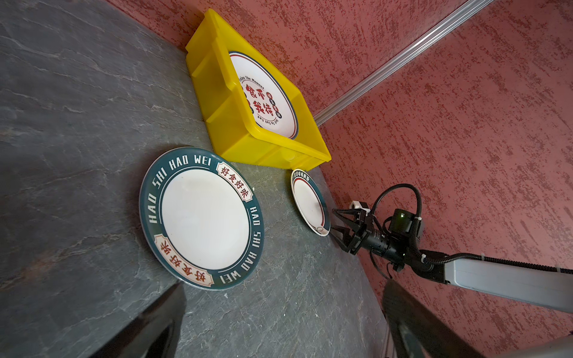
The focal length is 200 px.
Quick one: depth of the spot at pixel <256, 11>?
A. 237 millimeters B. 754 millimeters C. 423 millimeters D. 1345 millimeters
C
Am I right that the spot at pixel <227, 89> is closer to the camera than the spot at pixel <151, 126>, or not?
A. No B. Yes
A
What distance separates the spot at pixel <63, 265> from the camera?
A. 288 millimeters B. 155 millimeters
B
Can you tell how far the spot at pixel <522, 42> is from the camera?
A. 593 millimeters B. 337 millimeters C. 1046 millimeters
A
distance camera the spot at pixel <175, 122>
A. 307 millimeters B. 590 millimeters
A
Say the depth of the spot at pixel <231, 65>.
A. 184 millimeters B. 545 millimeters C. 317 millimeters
C
